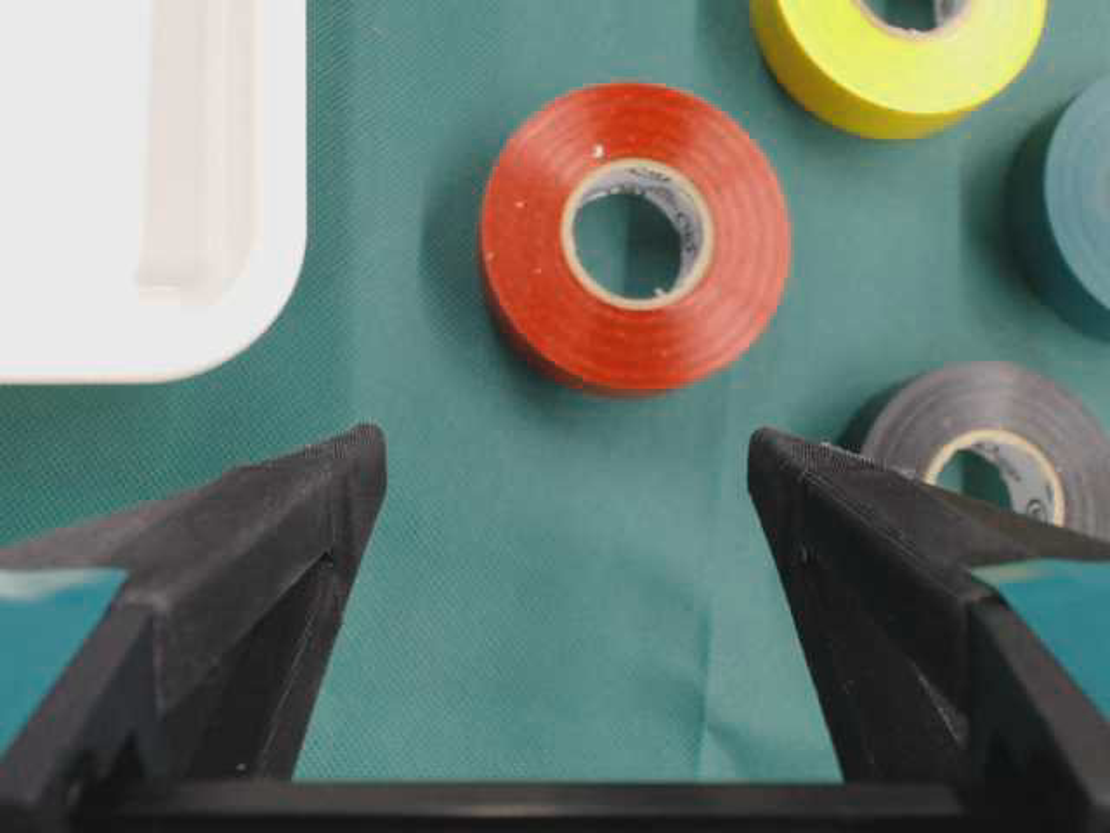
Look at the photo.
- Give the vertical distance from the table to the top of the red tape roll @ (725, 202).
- 0.019m
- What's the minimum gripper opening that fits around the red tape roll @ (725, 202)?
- 0.074m
